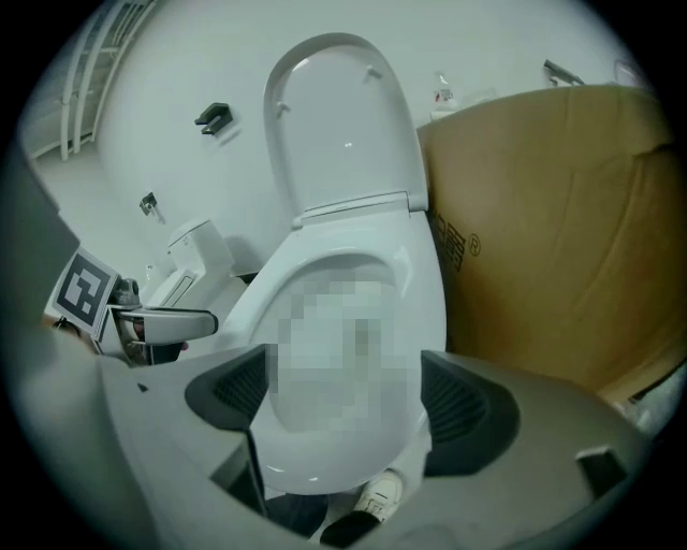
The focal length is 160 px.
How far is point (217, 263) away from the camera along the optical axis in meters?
0.75

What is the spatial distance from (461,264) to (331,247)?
25.8 cm

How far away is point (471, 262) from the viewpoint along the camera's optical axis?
21.1 cm

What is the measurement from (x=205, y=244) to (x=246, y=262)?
16.14 inches

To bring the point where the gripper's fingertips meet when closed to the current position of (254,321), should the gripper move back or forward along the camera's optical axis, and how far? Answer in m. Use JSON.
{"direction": "forward", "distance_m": 0.135}

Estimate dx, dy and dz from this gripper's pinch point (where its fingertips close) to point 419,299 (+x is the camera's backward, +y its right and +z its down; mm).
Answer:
(-75, 94, -19)

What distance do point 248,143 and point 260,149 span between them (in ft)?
0.25

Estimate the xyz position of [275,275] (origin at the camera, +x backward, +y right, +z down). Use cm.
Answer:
(-32.0, -14.7, 1.0)

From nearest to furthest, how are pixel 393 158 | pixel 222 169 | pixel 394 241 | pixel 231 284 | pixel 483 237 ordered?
pixel 483 237 < pixel 394 241 < pixel 393 158 < pixel 222 169 < pixel 231 284

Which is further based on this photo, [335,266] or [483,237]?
[335,266]

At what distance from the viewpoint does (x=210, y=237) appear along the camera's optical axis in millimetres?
718

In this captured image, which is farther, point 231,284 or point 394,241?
point 231,284

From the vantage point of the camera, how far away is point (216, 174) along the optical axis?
68.7 cm

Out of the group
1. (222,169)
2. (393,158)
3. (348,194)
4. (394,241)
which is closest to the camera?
(394,241)

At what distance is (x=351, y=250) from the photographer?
1.082 ft

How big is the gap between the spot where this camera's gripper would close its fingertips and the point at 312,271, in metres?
0.28

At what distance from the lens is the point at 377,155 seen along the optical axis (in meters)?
0.34

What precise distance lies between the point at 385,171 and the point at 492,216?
0.929ft

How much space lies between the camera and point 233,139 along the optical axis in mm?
566

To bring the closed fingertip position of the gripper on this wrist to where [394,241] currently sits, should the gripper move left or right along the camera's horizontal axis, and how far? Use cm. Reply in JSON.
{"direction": "right", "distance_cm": 9.7}

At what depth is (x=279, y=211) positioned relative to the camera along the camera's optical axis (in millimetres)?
807

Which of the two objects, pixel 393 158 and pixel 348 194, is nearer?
pixel 393 158

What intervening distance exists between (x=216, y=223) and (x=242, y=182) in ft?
1.33

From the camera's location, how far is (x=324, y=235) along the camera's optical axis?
15.21 inches

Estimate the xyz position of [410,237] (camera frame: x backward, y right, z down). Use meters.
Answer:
(-0.278, 0.117, -0.059)

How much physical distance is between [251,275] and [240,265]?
0.368 ft

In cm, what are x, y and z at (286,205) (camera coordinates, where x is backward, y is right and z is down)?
(-43.6, -17.5, -18.9)
